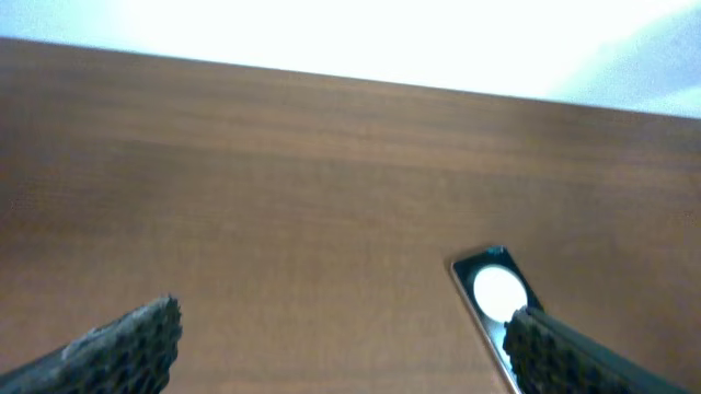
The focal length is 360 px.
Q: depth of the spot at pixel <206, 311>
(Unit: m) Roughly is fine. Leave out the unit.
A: 0.32
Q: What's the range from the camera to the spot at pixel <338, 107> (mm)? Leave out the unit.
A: 469
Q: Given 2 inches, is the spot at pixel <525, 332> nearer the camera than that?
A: no
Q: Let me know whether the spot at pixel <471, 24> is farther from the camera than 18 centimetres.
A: yes
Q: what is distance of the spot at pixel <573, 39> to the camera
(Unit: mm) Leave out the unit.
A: 453
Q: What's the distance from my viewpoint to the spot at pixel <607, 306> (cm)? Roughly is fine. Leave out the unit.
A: 37
